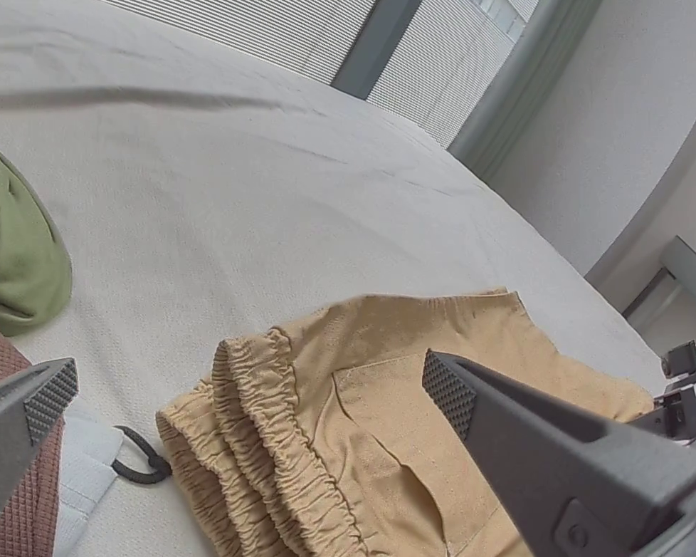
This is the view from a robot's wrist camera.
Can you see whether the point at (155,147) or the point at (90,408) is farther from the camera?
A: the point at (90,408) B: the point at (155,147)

B

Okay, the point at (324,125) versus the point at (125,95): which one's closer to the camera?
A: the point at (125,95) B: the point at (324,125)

A

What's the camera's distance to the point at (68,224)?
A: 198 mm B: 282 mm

A

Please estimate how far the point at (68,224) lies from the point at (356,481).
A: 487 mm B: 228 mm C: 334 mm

B

